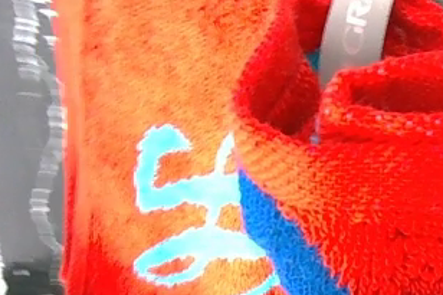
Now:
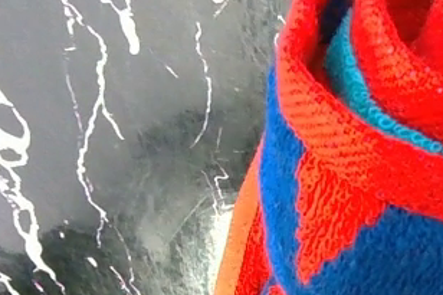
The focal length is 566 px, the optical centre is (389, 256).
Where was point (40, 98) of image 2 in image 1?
[6, 140]
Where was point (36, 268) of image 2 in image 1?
out of view
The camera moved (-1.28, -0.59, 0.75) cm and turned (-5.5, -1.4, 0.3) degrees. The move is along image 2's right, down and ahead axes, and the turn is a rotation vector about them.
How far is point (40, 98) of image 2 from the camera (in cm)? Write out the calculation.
In image 1: (6, 140)
Lens distortion: too large to triangulate
Depth ≈ 18.0 cm
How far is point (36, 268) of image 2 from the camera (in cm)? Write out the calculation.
In image 1: out of view, so can't triangulate
Depth ≈ 24.1 cm
